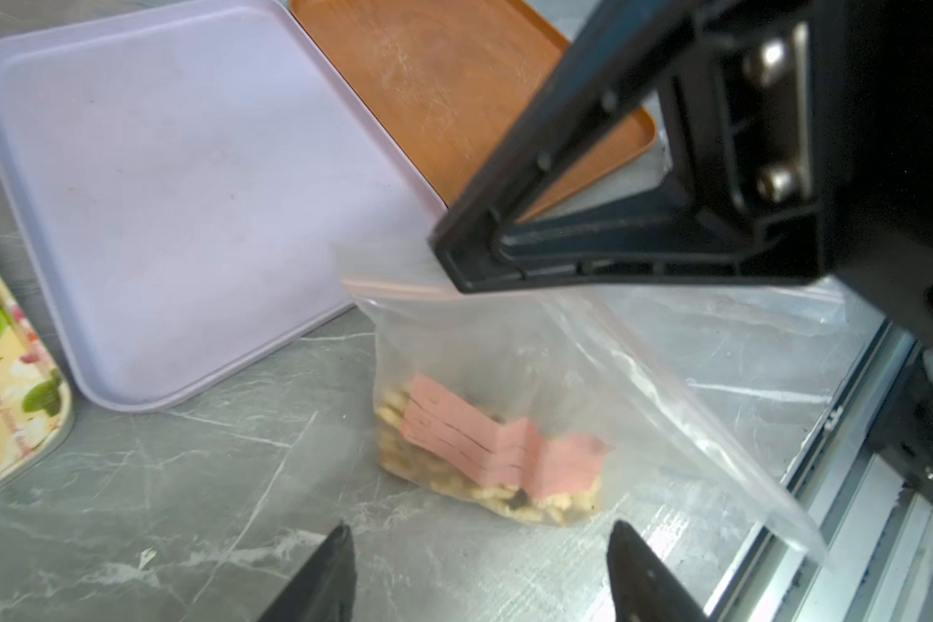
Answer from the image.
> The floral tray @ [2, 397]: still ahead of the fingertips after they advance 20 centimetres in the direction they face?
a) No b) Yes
a
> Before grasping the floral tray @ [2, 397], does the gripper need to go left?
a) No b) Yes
b
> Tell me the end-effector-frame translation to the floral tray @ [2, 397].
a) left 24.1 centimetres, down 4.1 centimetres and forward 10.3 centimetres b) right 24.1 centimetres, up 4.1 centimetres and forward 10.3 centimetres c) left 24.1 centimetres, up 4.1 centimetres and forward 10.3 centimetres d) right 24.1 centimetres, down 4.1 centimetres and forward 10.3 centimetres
a
